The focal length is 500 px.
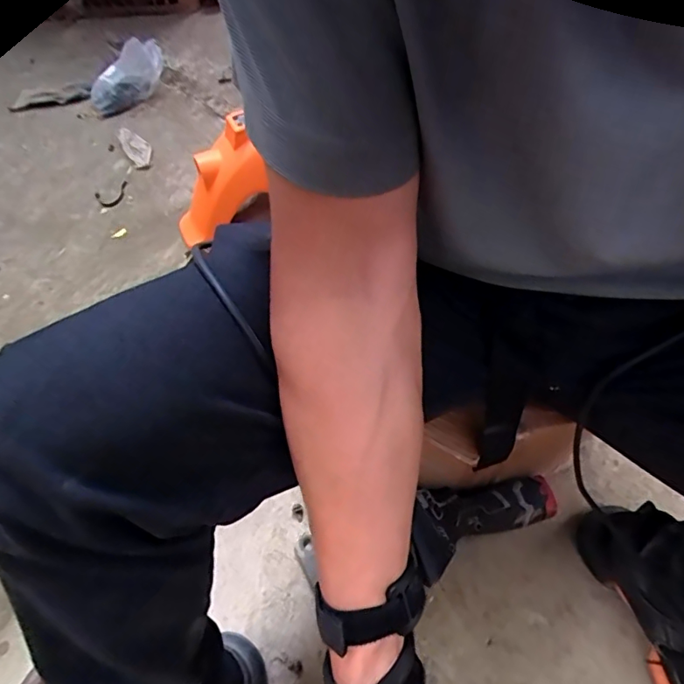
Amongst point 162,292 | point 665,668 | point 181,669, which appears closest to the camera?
point 162,292

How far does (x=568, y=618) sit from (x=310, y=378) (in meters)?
0.502

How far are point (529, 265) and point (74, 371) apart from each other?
0.803 ft

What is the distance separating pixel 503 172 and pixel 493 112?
30 millimetres

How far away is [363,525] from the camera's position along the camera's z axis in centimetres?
27.7

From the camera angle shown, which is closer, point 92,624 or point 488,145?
point 488,145

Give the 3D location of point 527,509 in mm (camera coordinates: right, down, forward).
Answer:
(220, 198, 589)

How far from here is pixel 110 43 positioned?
1568mm

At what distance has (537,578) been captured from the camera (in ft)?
1.926

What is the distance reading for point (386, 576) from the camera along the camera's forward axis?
0.290 m

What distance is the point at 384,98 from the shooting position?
0.692 feet

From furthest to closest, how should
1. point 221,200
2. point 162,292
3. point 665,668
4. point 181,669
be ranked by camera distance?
point 221,200 > point 665,668 > point 181,669 > point 162,292

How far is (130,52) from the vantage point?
4.183ft

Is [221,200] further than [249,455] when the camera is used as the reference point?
Yes

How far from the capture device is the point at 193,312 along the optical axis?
0.269 m

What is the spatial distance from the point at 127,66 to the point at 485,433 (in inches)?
52.71

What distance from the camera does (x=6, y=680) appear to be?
1.866 feet

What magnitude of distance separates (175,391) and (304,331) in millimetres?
71

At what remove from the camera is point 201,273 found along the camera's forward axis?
0.290 meters

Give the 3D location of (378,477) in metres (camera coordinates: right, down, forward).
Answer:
(0.020, 0.075, 0.276)

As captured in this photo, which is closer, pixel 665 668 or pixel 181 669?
pixel 181 669

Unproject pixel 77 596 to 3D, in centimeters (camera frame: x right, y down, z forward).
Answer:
(-15.1, 14.6, 28.4)

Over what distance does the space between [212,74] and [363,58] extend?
1383mm
